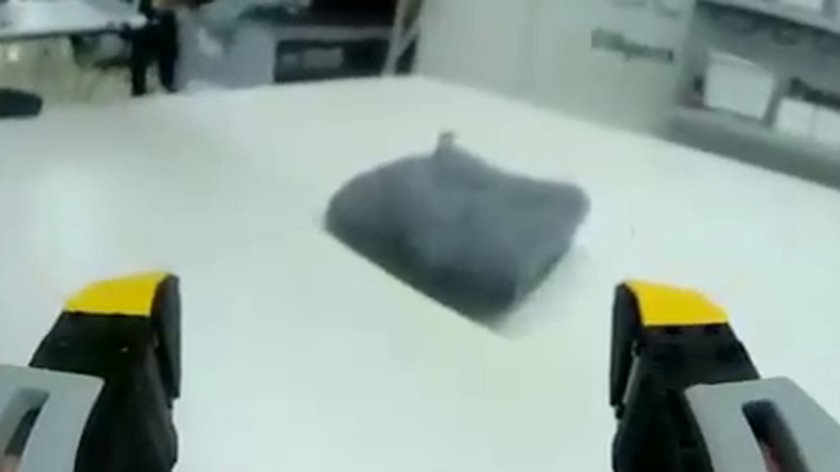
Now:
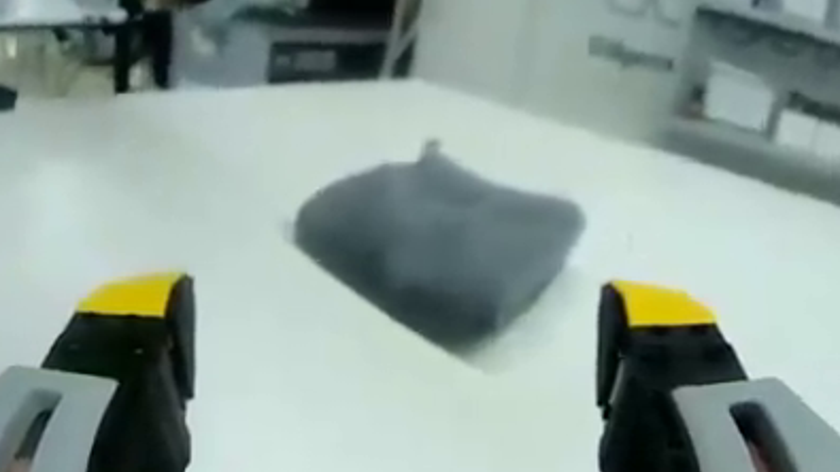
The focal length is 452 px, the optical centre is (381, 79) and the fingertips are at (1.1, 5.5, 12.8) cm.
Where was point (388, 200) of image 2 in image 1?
[412, 189]
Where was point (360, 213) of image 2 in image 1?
[388, 201]
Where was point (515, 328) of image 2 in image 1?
[531, 301]
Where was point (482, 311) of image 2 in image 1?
[500, 285]
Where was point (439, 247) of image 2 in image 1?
[460, 230]
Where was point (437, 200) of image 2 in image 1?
[456, 188]
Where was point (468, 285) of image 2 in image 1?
[487, 263]
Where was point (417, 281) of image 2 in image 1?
[444, 261]
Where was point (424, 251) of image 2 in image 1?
[448, 234]
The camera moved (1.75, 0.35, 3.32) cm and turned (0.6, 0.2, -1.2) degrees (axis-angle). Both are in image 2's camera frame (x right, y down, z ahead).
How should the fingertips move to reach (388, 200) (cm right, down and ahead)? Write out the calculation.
In image 1: (412, 189)
Lens distortion: small
With the camera's turn undone = (412, 189) rotated by (-0.6, -0.2, 1.2) degrees = (408, 195)
Disparity in x = 408 − 388 = 20 px
Pixels from centre = 408 − 381 = 27 px
Depth = (focal length × move right − pixels from centre × move ahead) / disparity = (452 × 1.75 − 27 × 3.32) / 20 = (791 − 89.64) / 20 = 701.36 / 20 = 35.1 cm
Right of the camera ≈ 0.5 cm
Down from the camera ≈ 9.7 cm
From the fingertips = (right, down, depth) − fingertips = (0.5, 9.7, 35.1) − (1.1, 5.5, 12.8) = (-0.6, 4.2, 22.3) cm
Would closing now pinch that exact spot? no
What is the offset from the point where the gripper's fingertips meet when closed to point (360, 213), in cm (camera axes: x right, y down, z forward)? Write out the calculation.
In image 1: (388, 201)
Lens distortion: small
With the camera's turn undone = (388, 201) rotated by (-0.6, -0.2, 1.2) degrees = (384, 206)
Disparity in x = 384 − 360 = 24 px
Pixels from centre = 384 − 381 = 3 px
Depth = (focal length × move right − pixels from centre × move ahead) / disparity = (452 × 1.75 − 3 × 3.32) / 24 = (791 − 9.96) / 24 = 781.04 / 24 = 32.5 cm
Right of the camera ≈ -1.6 cm
Down from the camera ≈ 10.0 cm
From the fingertips = (right, down, depth) − fingertips = (-1.6, 10.0, 32.5) − (1.1, 5.5, 12.8) = (-2.7, 4.5, 19.7) cm
Would closing now pinch that exact spot? no
